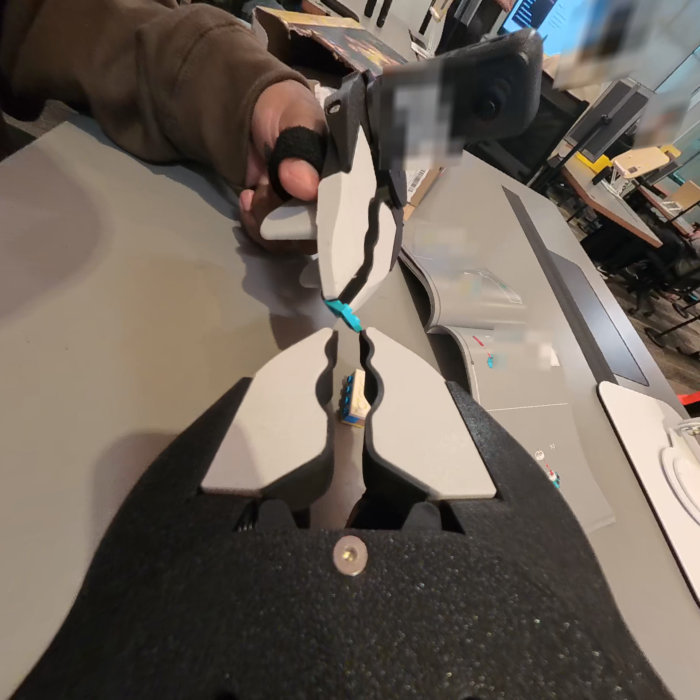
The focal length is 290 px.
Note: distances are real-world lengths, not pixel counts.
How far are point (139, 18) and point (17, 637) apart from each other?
0.33 meters

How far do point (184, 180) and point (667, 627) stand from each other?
499 mm

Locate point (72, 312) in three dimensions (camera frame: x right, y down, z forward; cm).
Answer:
(-15.0, -2.0, 15.9)

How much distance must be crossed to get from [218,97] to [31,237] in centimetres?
14.3

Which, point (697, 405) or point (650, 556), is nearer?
point (650, 556)

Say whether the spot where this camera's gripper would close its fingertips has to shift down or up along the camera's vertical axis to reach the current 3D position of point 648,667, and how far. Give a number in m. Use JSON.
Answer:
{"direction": "down", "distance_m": 0.054}

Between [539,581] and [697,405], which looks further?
[697,405]

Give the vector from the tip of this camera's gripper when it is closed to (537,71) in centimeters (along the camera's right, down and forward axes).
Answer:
(9.6, -13.3, 0.5)

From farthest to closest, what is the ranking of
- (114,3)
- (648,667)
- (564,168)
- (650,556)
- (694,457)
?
1. (564,168)
2. (694,457)
3. (650,556)
4. (114,3)
5. (648,667)

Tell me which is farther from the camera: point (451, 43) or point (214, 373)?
point (451, 43)

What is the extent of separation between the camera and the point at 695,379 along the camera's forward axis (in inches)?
113.08

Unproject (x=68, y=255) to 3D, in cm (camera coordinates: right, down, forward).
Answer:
(-16.6, -5.6, 17.3)

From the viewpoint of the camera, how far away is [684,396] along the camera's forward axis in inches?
95.35

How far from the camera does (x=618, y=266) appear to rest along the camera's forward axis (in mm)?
3239

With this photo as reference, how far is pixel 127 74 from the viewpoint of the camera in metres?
0.20

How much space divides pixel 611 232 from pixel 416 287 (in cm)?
256.2

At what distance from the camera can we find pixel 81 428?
0.443 ft

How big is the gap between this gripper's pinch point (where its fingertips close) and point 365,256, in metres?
0.04

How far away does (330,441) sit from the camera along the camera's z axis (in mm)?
75

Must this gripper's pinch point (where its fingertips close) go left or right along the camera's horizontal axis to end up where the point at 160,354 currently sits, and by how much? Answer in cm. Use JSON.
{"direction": "left", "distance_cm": 10.7}

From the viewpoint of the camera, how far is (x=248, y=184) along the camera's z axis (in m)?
0.22

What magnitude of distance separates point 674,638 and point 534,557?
0.30m

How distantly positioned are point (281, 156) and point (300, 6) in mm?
1709

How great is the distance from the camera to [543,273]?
18.11 inches

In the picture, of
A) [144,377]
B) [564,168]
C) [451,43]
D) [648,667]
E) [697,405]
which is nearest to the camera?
[648,667]

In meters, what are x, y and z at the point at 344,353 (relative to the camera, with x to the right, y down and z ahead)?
(-0.004, 0.003, 0.220)

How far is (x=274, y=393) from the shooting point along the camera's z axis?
0.09 m
